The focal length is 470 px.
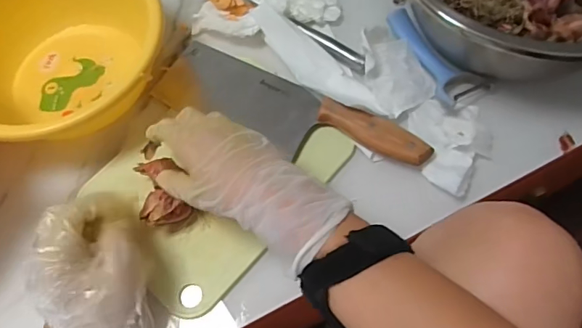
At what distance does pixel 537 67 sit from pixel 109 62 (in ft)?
1.48

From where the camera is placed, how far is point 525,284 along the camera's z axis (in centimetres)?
29.8

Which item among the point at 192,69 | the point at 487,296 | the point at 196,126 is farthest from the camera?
the point at 192,69

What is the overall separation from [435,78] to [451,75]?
0.02 m

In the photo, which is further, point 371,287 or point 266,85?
point 266,85

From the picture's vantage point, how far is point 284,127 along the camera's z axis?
46.6 centimetres

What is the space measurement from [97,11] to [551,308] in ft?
1.64

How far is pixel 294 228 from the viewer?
303mm

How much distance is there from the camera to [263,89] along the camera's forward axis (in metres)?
0.49

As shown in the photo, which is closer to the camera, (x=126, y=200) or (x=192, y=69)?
(x=126, y=200)

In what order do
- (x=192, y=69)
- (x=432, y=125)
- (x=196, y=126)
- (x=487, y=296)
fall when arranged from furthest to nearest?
(x=192, y=69) > (x=432, y=125) > (x=196, y=126) > (x=487, y=296)

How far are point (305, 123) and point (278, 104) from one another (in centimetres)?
3.8

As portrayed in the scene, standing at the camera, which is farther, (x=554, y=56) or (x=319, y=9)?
(x=319, y=9)

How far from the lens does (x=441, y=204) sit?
1.442 feet

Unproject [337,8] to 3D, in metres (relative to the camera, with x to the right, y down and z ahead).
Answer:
(0.053, -0.178, 0.534)

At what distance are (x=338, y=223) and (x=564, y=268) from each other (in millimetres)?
149

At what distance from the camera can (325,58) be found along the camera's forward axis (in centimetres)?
49.8

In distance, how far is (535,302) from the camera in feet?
0.97

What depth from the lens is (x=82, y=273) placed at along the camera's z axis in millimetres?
352

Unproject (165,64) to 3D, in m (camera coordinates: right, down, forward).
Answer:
(-0.141, -0.111, 0.522)

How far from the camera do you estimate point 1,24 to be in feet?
1.63

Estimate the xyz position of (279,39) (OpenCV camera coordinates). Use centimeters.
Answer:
(-1.3, -13.4, 50.3)

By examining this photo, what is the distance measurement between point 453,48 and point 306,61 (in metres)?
0.15
